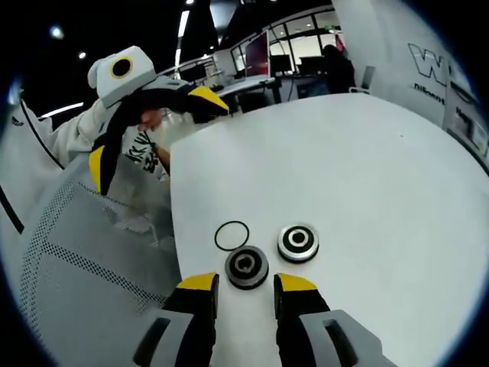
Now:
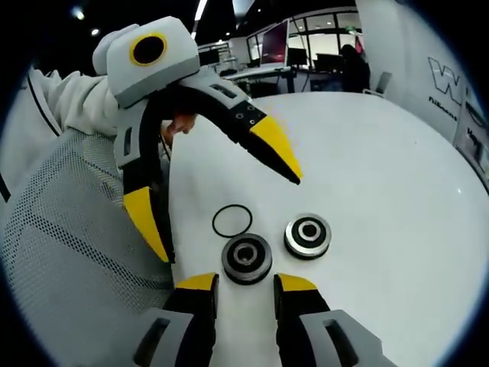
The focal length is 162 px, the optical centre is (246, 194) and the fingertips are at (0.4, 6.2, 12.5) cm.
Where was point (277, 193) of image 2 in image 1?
[267, 204]
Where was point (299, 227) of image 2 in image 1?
[289, 236]
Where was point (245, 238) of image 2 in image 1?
[244, 249]
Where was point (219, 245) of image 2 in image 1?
[222, 258]
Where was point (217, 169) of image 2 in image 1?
[213, 187]
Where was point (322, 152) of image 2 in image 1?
[309, 160]
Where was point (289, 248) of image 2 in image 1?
[282, 255]
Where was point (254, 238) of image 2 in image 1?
[251, 249]
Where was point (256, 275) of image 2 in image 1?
[256, 280]
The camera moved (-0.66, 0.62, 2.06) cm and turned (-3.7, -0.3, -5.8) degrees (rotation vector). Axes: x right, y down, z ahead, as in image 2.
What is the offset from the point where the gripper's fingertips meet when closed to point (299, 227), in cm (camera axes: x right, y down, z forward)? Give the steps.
Match in image 1: (289, 236)
Lens distortion: small
Corrected for the turn = (289, 236) rotated by (3.7, 0.3, 5.8) degrees = (285, 229)
Shift in x = 285 − 299 = -14 px
Pixels from centre = 285 − 246 = 39 px
Depth = (focal length × move right − pixels from centre × move ahead) ÷ shift = (162 × (-0.66) − 39 × 2.06) ÷ (-14) = (-106.92 − 80.34) ÷ (-14) = -187.26 ÷ (-14) = 13.4 cm
Right of the camera ≈ 4.6 cm
Down from the camera ≈ 2.9 cm
From the fingertips = (right, down, depth) − fingertips = (4.6, 2.9, 13.4) − (0.4, 6.2, 12.5) = (4.2, -3.3, 0.9) cm
Between the fingers? no
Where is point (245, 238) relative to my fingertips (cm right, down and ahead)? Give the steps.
Match in image 1: (244, 249)
Lens distortion: small
Corrected for the turn = (244, 249) rotated by (3.7, 0.3, 5.8) degrees = (240, 237)
Shift in x = 240 − 245 = -5 px, too small to triangulate
Depth ≈ 13.8 cm
Right of the camera = (x − centre x) × depth ÷ focal length = (245 − 246) × 13.8 ÷ 162 = -0.1 cm
Down from the camera = (y − centre y) × depth ÷ focal length = (238 − 194) × 13.8 ÷ 162 = 3.7 cm
From the fingertips = (right, down, depth) − fingertips = (-0.1, 3.7, 13.8) − (0.4, 6.2, 12.5) = (-0.5, -2.5, 1.3) cm
Between the fingers? no
